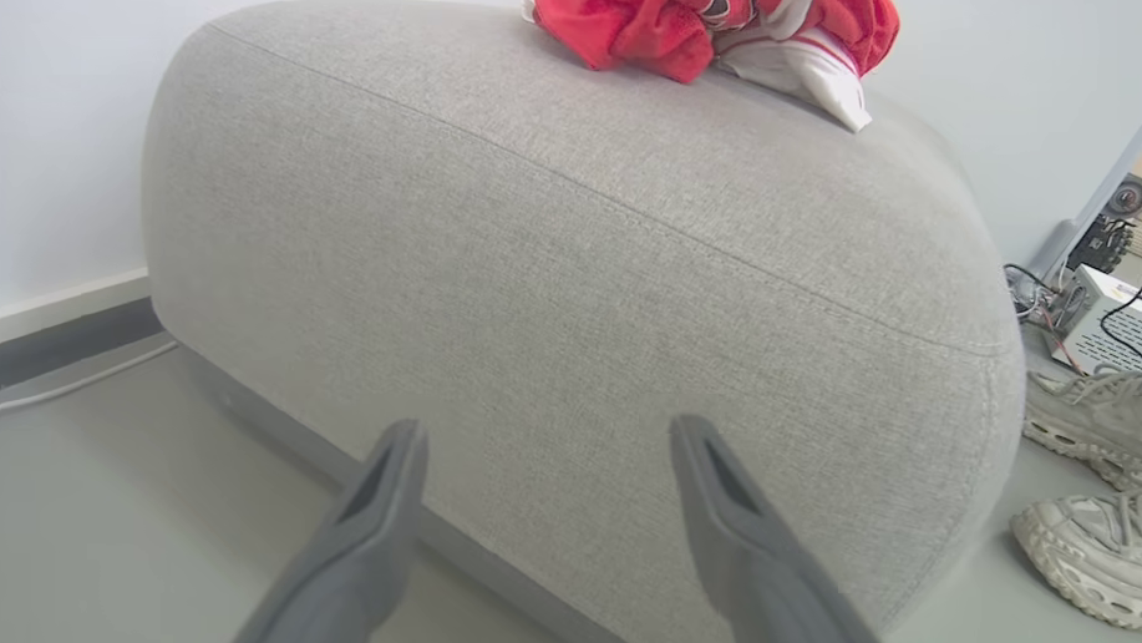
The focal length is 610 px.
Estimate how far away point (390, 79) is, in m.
0.317
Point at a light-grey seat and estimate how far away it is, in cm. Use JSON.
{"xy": [501, 243], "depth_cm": 28.9}
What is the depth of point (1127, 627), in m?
0.614
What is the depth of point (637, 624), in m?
0.328
